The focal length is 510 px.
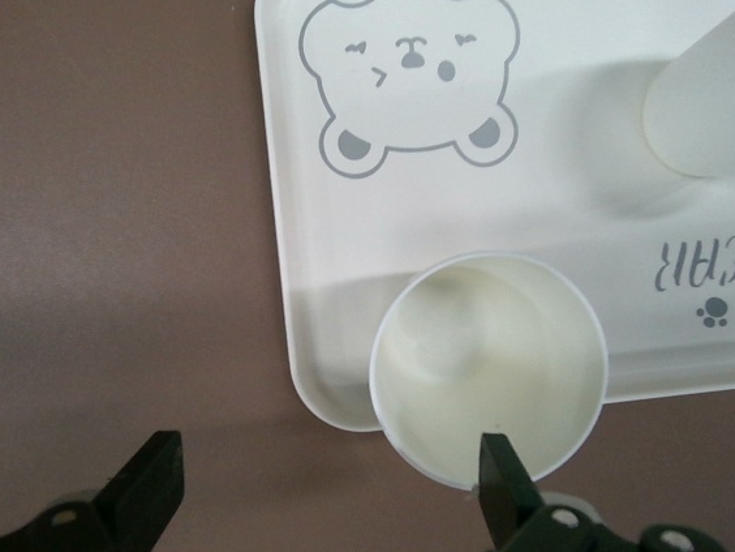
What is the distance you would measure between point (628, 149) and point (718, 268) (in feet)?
0.24

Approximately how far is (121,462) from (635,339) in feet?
0.84

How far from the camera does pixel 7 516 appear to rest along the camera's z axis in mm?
239

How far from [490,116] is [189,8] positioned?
14.9 cm

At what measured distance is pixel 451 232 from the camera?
240mm

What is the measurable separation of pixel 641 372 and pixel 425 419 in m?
0.12

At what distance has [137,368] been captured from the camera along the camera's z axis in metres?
0.24

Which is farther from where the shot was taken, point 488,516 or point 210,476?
point 210,476

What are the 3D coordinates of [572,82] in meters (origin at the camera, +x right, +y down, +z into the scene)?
(0.098, -0.092, 0.239)

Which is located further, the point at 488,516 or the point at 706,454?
the point at 706,454

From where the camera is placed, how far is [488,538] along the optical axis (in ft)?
0.83

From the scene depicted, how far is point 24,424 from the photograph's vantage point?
23.7 cm

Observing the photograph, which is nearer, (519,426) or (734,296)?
(519,426)

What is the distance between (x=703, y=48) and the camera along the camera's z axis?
20.0 cm

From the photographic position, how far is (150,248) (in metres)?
0.24

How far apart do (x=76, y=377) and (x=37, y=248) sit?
0.208 ft

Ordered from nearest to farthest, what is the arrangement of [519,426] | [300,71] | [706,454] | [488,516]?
[488,516], [519,426], [300,71], [706,454]

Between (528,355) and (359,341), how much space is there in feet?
0.25

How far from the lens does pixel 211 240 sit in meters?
0.24

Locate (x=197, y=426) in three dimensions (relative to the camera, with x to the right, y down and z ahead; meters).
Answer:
(-0.081, 0.072, 0.241)

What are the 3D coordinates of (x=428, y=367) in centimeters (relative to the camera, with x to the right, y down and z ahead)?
(2.9, 4.3, 24.1)

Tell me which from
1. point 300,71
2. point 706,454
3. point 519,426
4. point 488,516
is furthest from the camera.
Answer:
point 706,454

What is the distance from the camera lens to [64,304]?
23.5 cm
